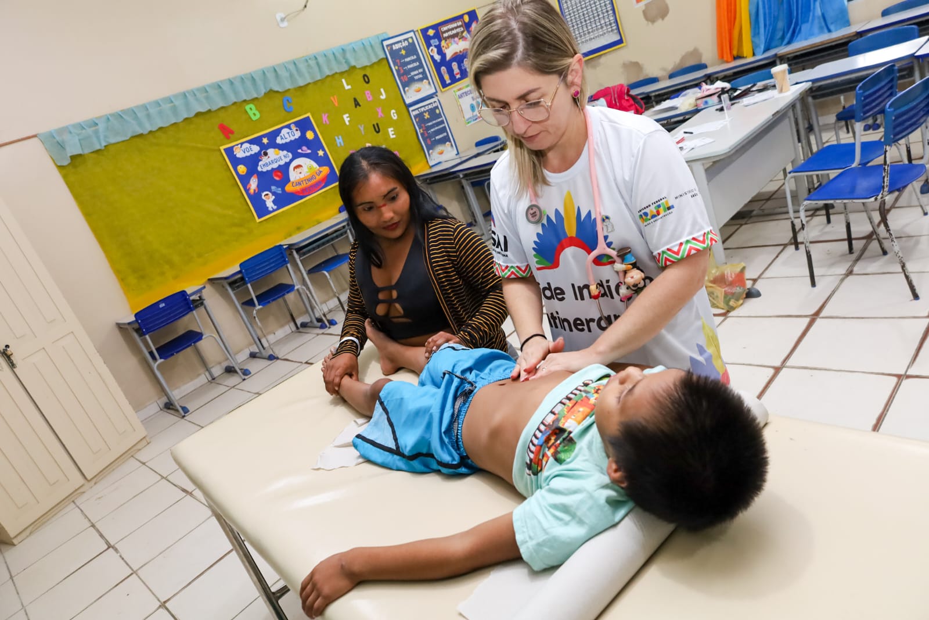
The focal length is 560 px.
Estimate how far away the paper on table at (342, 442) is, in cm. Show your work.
Endpoints: (366, 418), (316, 469)
Physical size ~ 20.1 cm
Size in pixels = sqrt((366 - 316)**2 + (469 - 418)**2) = 71 px
Depth = focal length * physical size / size in pixels = 560 * 20.1 / 71 = 158.5 cm
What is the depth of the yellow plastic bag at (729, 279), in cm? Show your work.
Endpoints: (713, 254), (712, 307)
Physical size ~ 29.8 cm
Size in pixels = sqrt((713 - 712)**2 + (307 - 254)**2) = 53 px
Depth = focal length * physical size / size in pixels = 560 * 29.8 / 53 = 314.9 cm
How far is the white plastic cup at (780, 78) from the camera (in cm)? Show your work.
Endpoints: (778, 65), (786, 92)
Physical size ~ 18.7 cm
Size in pixels = sqrt((786 - 778)**2 + (92 - 65)**2) = 28 px
Depth = focal length * physical size / size in pixels = 560 * 18.7 / 28 = 374.0 cm
